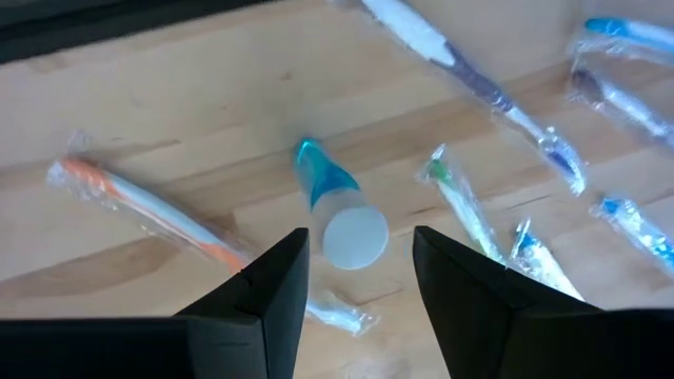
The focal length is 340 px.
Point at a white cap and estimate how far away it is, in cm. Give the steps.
Position in the image: (354, 241)
Edges: (322, 237), (388, 237)
Span in pixels = 388 - 322 = 66 px
Physical span ≈ 2.2 cm
Depth = focal length · physical span / span in pixels = 340 · 2.2 / 66 = 11.3 cm
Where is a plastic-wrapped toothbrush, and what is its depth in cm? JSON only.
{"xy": [453, 61], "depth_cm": 18.6}
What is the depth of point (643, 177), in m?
0.242
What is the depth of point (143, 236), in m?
0.189
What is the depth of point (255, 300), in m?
0.062
